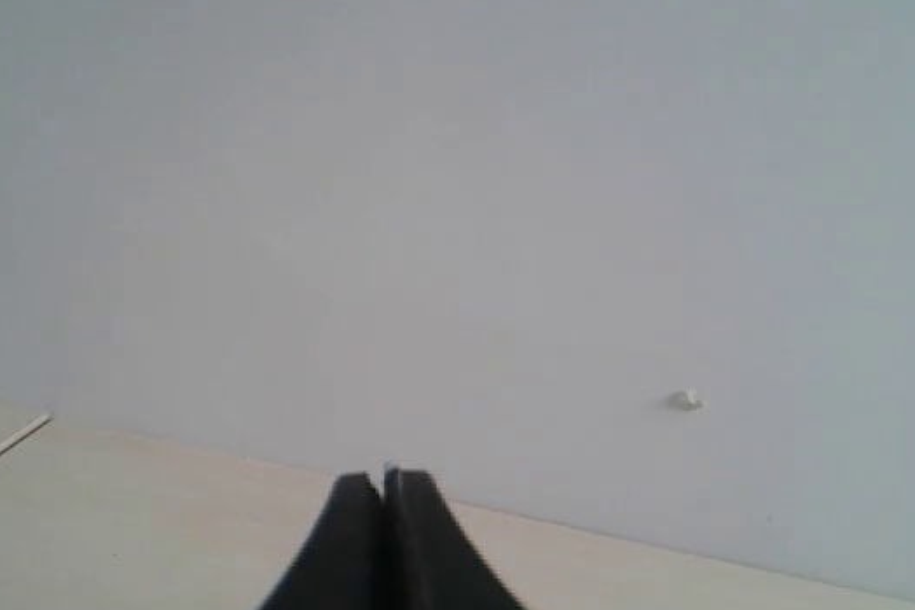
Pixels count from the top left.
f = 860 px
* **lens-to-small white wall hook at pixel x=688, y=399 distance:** 667 millimeters.
